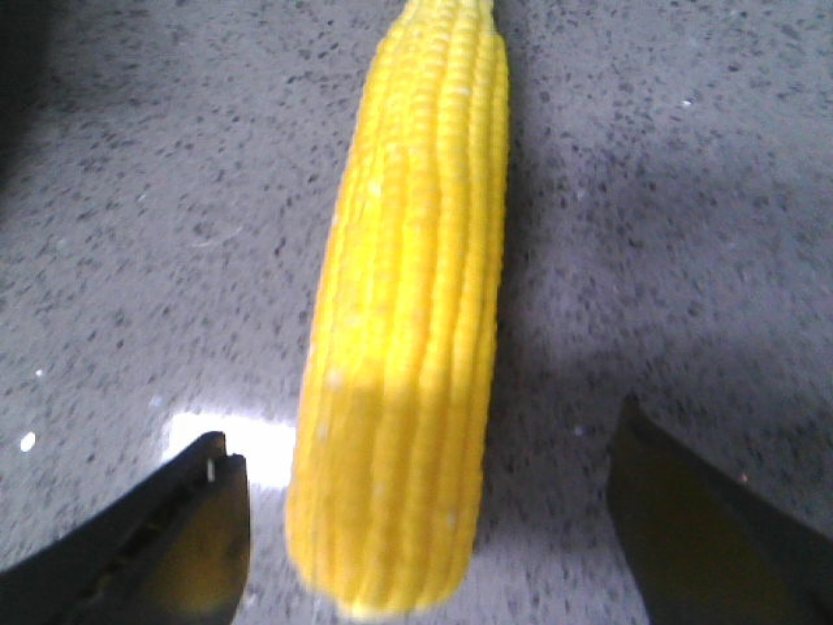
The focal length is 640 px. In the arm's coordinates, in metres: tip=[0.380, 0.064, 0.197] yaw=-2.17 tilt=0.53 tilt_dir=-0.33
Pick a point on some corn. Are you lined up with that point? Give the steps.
Corn: pixel (383, 498)
Where the gripper would land: (454, 451)
Error right in the picture ≈ -0.017 m
Error up in the picture ≈ -0.010 m
Picture right, in the arm's axes = (cos(yaw), sin(yaw)) = (cos(-2.17), sin(-2.17)) = (-0.564, -0.826)
Picture up, in the arm's axes = (-sin(yaw), cos(yaw)) = (0.826, -0.564)
Move = error right · picture right + error up · picture up = -0.017 · (-0.564, -0.826) + (-0.010) · (0.826, -0.564) = (0.001, 0.020) m
New position = tip + move = (0.380, 0.064) + (0.001, 0.020) = (0.381, 0.084) m
Distance to move = √(0.001² + 0.020²) = 0.02002 m
Lined up (within 0.02 m)? 0.02002 ≥ 0.02, so no
